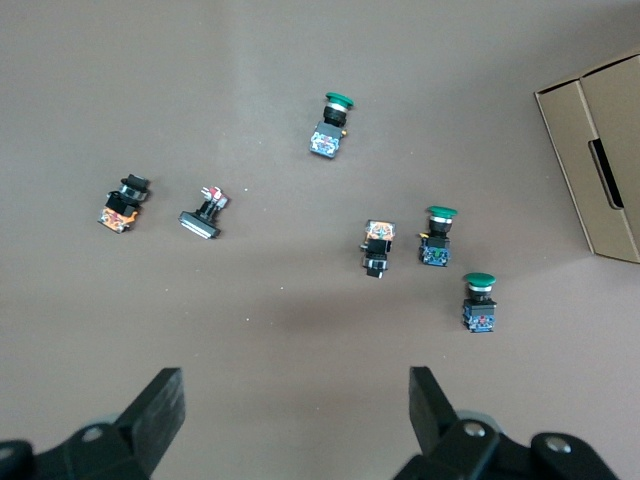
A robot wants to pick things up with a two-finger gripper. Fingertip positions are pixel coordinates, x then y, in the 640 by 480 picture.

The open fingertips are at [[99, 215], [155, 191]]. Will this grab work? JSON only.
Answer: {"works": true}

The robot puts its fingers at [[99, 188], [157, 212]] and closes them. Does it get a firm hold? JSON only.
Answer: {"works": true}

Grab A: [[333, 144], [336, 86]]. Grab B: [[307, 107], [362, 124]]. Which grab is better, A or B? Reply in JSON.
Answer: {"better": "B", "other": "finger_hits_object"}

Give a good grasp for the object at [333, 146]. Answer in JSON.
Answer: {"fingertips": [[311, 119], [353, 135]]}

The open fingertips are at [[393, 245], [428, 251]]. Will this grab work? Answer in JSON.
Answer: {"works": false, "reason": "misses"}

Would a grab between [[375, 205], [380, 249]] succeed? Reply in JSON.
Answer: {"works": false, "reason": "finger_hits_object"}

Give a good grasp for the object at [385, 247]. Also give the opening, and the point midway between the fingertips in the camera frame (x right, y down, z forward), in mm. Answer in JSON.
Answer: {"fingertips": [[353, 243], [394, 251]], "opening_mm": 58, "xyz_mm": [72, 8, 535]}

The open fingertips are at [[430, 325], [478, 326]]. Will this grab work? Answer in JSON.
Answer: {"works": false, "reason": "finger_hits_object"}

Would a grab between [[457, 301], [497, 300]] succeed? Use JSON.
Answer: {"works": true}

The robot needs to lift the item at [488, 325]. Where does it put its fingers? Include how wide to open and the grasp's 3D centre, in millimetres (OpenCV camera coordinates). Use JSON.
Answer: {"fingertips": [[453, 300], [501, 301]], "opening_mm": 68, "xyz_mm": [219, 84, 546]}

